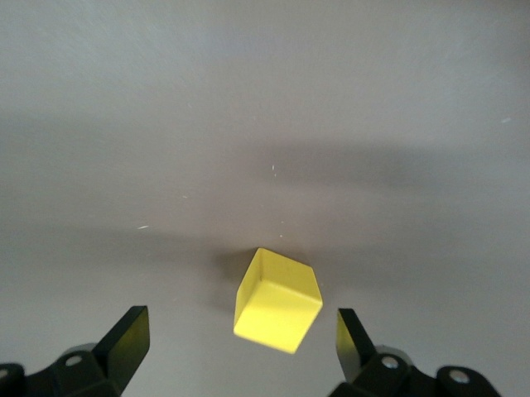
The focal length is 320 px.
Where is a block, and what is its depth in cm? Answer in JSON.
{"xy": [278, 301], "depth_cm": 22.0}
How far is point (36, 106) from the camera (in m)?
0.22
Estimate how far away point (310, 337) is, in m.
0.29
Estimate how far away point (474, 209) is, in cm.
25.5
